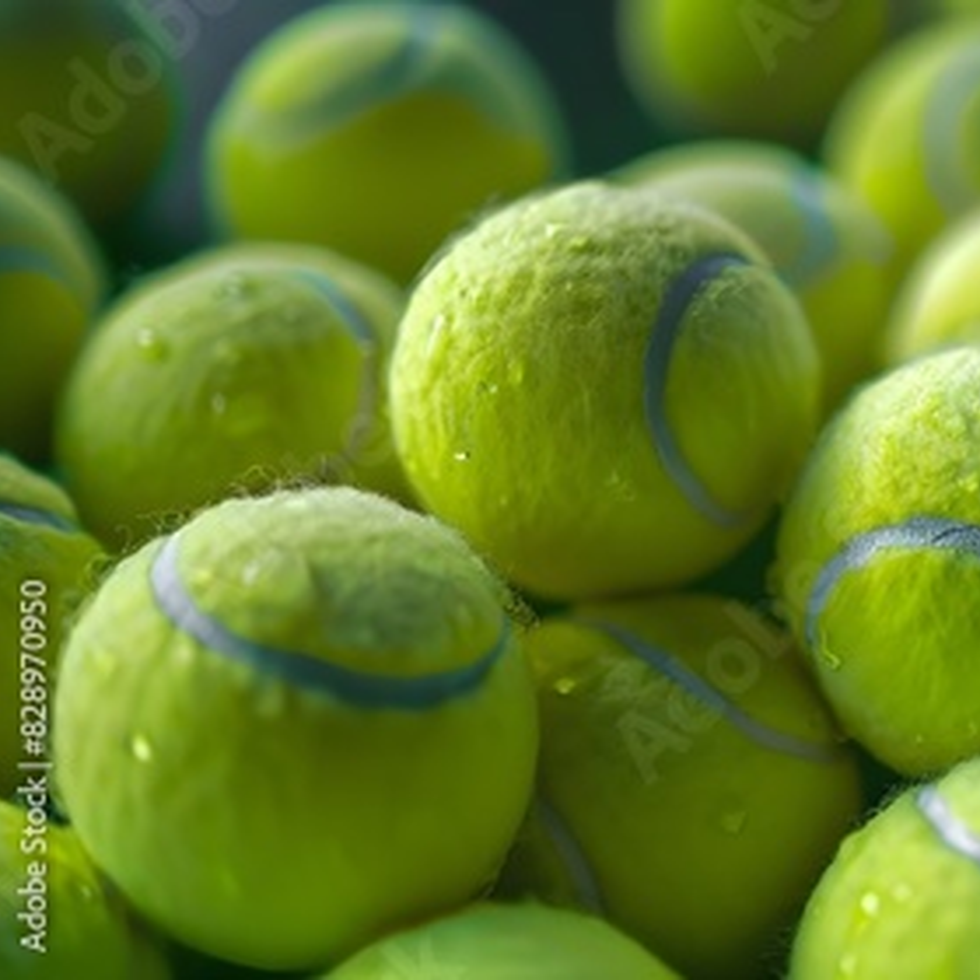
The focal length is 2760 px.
**10 cm of clearance, enough for the bright green tennis ball at (295, 726)?
A) Yes
B) No**
A

**What's the z-distance of the bright green tennis ball at (295, 726) from the camera?
A) 37.4 cm
B) 64.6 cm**
A

